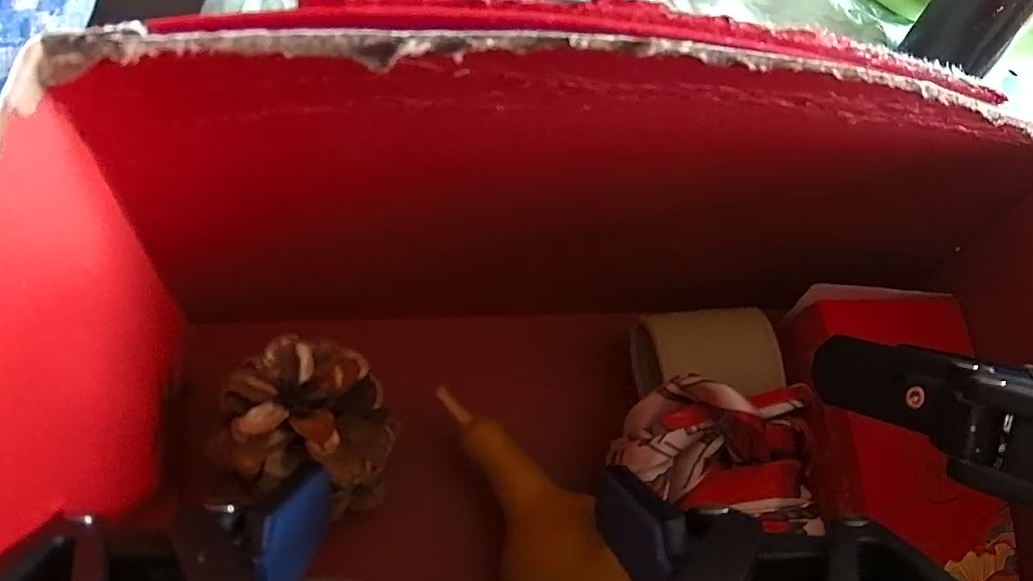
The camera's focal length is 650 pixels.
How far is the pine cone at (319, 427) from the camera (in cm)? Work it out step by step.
Actual size ≈ 4.9 cm
Endpoints: (221, 405), (392, 444)
Size in pixels = √((392 - 221)² + (444 - 405)²) = 175 px
Distance = focal length · actual size / size in pixels = 650 · 4.9 / 175 = 18.2 cm
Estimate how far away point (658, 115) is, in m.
0.130
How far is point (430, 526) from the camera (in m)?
0.191
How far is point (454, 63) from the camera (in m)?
0.112
